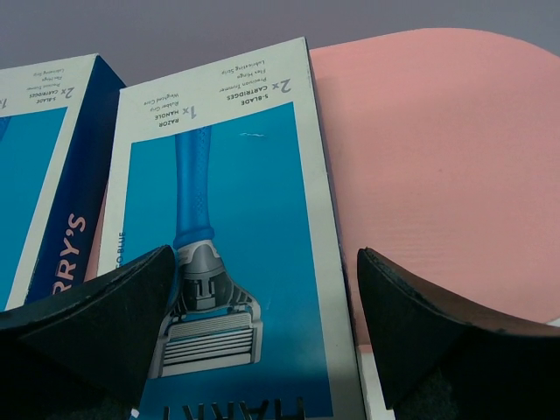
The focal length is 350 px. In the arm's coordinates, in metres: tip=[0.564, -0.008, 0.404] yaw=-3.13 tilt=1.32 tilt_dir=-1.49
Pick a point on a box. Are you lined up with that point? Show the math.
Box: pixel (219, 175)
Where the gripper would land, going straight down: (266, 253)
Error right in the image ~ -0.023 m
Error up in the image ~ 0.036 m
Image right, in the arm's axes = (cos(yaw), sin(yaw)) = (cos(-3.13), sin(-3.13)) = (-1.000, -0.012)
Image up, in the arm's axes = (-sin(yaw), cos(yaw)) = (0.012, -1.000)
Move = error right * image right + error up * image up = -0.023 * (-1.000, -0.012) + 0.036 * (0.012, -1.000) = (0.023, -0.036) m
Target = tip + move = (0.564, -0.008) + (0.023, -0.036) = (0.587, -0.044) m
Distance to move = sqrt(0.023**2 + (-0.036)**2) = 0.043 m
Lined up (within 0.02 m)? 0.043 >= 0.02, so no
